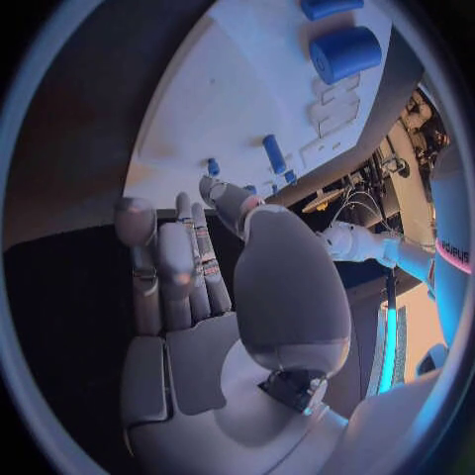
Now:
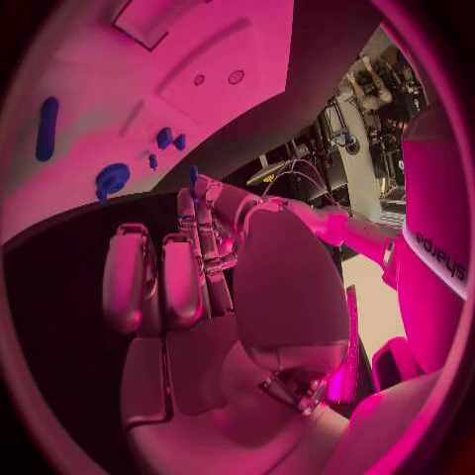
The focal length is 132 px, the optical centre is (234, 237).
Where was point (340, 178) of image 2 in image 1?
[394, 206]
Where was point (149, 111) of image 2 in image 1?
[291, 158]
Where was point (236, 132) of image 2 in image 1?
[319, 172]
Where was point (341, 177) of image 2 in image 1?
[394, 205]
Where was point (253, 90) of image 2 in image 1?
[339, 148]
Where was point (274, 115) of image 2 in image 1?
[344, 159]
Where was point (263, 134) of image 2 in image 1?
[333, 171]
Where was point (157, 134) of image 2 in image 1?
[285, 171]
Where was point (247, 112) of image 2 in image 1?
[331, 160]
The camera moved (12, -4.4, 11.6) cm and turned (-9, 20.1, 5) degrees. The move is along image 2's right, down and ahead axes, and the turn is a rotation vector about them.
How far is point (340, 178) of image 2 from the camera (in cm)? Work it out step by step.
Match in image 1: (394, 206)
Lens distortion: too large to triangulate
Depth ≈ 117.1 cm
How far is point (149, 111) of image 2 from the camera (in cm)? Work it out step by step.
Match in image 1: (291, 158)
Lens distortion: too large to triangulate
Depth ≈ 11.2 cm
